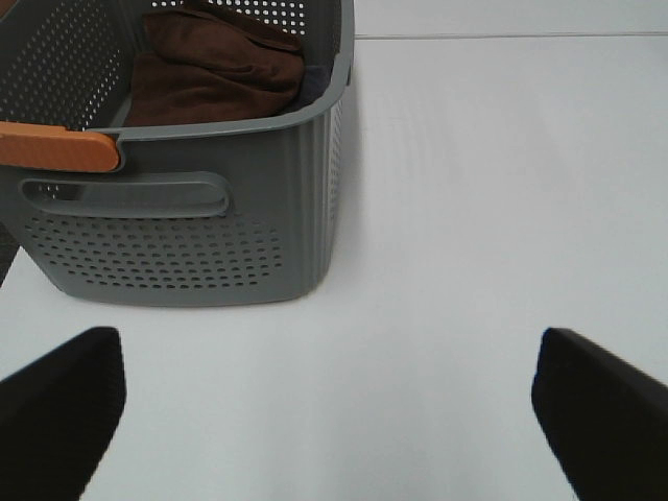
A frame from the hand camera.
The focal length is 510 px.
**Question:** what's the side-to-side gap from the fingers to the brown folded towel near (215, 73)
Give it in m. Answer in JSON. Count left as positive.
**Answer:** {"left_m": 0.105}

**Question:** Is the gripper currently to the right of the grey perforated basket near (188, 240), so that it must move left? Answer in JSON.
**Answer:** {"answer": true}

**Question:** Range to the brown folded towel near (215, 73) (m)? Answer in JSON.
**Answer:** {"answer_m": 0.493}

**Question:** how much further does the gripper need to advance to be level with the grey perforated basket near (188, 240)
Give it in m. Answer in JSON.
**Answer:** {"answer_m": 0.192}

